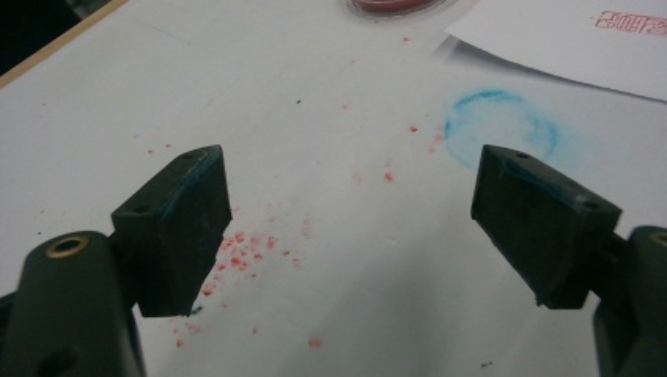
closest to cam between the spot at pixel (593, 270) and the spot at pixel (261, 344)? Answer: It looks like the spot at pixel (593, 270) is nearer.
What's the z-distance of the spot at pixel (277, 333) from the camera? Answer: It's 12.6 centimeters away.
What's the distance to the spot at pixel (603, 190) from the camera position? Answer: Its depth is about 12.5 centimeters.
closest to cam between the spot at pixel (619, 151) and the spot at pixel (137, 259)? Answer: The spot at pixel (137, 259), it seems.
